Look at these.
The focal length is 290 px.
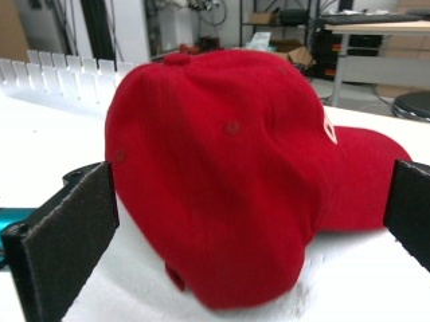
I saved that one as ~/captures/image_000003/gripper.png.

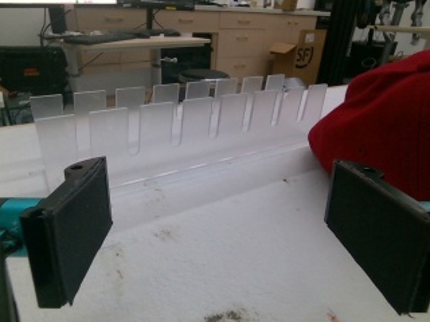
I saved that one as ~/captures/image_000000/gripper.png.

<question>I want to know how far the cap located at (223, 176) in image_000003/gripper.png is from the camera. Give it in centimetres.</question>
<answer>14.0 centimeters</answer>
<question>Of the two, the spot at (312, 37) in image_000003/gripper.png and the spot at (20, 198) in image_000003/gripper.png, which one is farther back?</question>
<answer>the spot at (312, 37) in image_000003/gripper.png</answer>
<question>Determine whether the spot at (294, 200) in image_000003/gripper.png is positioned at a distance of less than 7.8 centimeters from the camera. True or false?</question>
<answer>false</answer>
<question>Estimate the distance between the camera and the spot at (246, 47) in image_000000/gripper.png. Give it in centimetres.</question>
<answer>291.2 centimeters</answer>
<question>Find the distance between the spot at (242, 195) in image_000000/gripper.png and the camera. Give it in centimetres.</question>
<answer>24.8 centimeters</answer>
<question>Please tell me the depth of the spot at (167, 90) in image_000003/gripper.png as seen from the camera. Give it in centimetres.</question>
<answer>15.6 centimeters</answer>
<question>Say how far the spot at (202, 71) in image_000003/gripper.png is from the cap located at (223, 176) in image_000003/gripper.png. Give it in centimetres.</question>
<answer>6.7 centimeters</answer>
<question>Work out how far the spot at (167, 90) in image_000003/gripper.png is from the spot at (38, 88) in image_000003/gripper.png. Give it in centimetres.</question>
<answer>37.2 centimeters</answer>
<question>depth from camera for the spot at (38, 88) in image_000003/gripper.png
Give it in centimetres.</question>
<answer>43.4 centimeters</answer>
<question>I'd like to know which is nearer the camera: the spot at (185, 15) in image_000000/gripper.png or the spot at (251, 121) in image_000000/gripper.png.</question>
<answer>the spot at (251, 121) in image_000000/gripper.png</answer>
